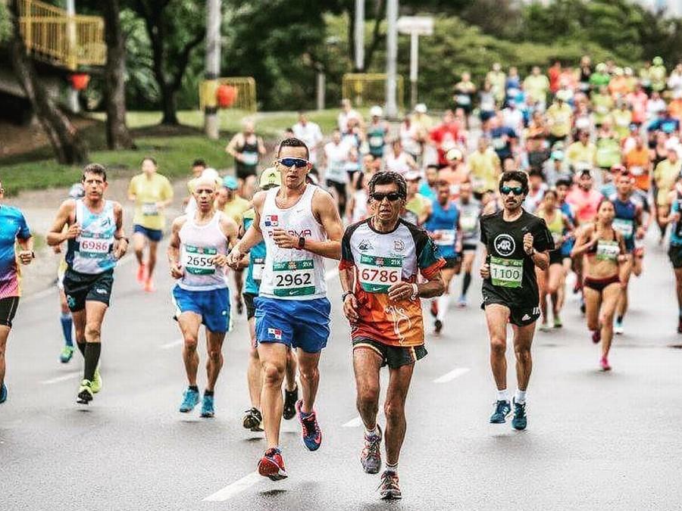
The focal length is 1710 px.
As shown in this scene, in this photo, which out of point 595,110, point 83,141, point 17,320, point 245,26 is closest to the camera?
point 17,320

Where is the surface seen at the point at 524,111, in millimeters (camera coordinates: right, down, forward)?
(4648, -3643, 43215)

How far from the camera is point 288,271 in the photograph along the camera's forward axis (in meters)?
10.7

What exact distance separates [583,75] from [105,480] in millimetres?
38475

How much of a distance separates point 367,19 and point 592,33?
38.2 ft

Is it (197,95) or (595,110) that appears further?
(197,95)

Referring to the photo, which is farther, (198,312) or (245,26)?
(245,26)

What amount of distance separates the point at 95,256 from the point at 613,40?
199ft

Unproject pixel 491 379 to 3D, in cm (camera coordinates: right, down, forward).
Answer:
(138, 114, 1564)

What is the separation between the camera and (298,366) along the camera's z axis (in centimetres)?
1096

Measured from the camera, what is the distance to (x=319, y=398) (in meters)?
14.4

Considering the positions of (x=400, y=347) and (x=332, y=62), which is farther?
(x=332, y=62)

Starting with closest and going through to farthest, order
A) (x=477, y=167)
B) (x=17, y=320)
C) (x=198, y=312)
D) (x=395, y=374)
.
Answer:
(x=395, y=374), (x=198, y=312), (x=17, y=320), (x=477, y=167)

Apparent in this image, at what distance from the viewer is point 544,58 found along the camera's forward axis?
67.2m

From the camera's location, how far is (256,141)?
28.4 meters

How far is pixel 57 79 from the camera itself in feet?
138

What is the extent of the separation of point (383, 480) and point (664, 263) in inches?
699

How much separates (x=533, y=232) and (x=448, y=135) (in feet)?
70.9

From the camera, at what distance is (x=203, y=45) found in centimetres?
5935

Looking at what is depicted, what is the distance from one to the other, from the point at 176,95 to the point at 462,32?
12.1m

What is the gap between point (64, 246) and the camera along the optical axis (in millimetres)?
23517

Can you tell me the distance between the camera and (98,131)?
1648 inches

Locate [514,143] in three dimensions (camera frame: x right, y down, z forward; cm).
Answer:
(347, -225, 3421)
